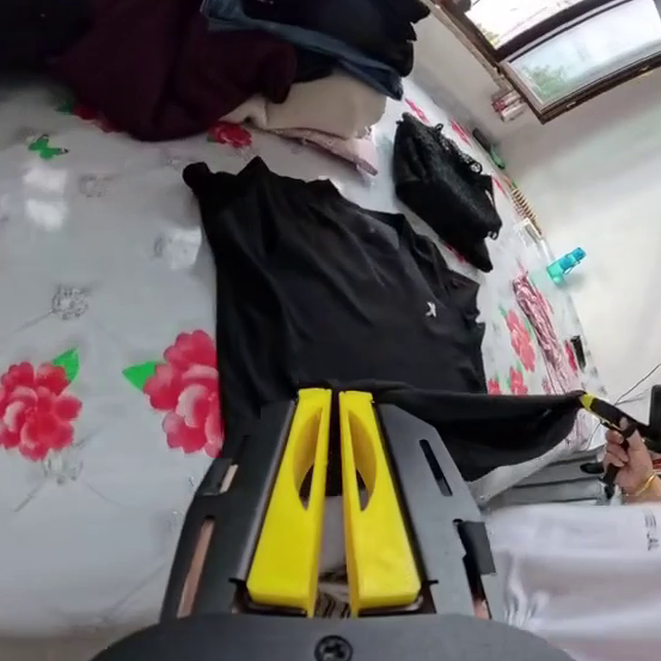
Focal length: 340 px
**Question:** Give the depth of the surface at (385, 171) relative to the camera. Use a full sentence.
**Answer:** In this image, the depth of the surface at (385, 171) is roughly 895 millimetres.

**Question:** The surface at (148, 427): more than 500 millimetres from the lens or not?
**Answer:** No

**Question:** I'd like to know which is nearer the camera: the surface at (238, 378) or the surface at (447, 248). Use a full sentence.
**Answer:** Of the surface at (238, 378) and the surface at (447, 248), nearest the camera position is the surface at (238, 378).

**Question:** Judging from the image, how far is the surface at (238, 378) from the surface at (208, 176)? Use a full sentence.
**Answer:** The surface at (208, 176) lies at a distance from the surface at (238, 378) of about 309 millimetres.

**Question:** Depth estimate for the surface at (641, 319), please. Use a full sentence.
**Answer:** The surface at (641, 319) sits 1559 millimetres from the camera.

